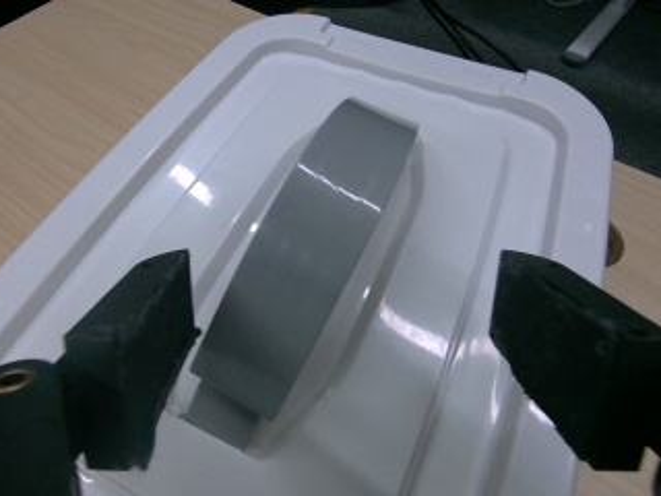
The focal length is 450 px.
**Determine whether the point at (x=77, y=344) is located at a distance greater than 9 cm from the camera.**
no

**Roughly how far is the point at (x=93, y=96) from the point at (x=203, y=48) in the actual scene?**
11.0 cm

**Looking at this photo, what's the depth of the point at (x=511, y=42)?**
153.7 cm

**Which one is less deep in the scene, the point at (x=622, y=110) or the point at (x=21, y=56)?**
the point at (x=21, y=56)

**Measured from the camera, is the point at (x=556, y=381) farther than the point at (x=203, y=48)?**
no

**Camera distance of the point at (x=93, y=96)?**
37.6 cm

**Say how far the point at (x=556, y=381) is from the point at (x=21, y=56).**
50.5 cm

